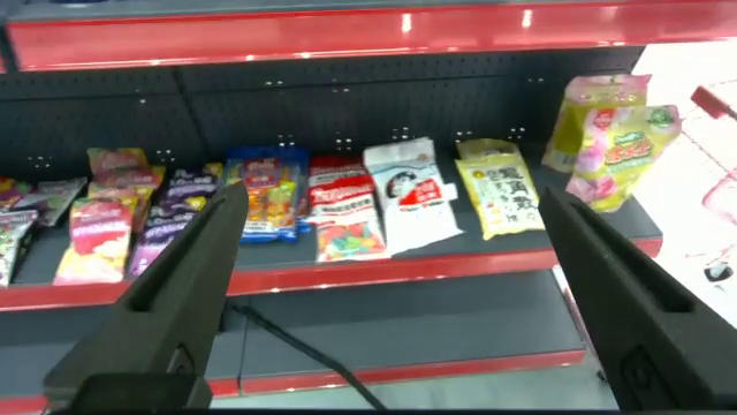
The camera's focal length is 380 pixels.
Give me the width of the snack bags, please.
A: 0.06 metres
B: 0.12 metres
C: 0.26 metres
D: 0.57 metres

B

